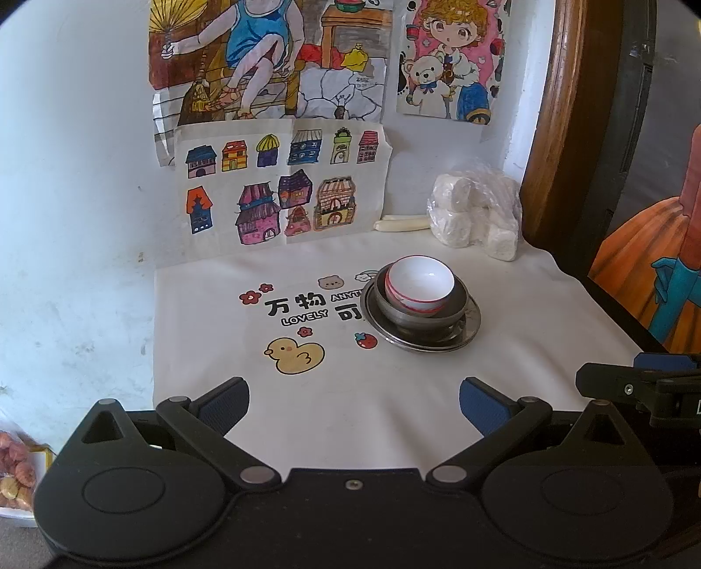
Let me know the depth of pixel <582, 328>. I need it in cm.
Its depth is about 46.1 cm.
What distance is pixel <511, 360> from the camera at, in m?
Around 0.402 m.
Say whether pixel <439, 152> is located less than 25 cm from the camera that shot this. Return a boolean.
False
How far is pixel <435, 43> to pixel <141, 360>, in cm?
It comes to 85.2 cm.
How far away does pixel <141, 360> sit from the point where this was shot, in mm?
Approximately 581 mm.
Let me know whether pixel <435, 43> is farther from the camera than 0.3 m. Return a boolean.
True
